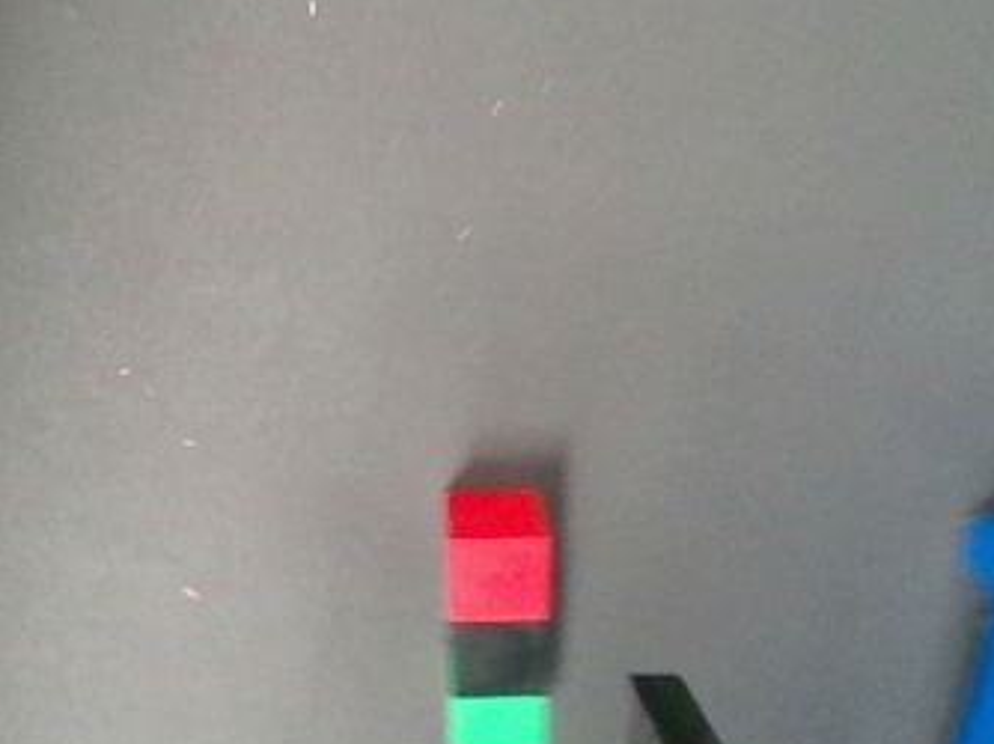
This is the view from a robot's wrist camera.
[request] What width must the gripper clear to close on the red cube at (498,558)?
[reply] 3.6 centimeters wide.
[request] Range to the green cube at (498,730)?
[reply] Roughly 41.7 centimeters.
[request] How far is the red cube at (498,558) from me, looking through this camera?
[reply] Depth: 40.2 centimeters.
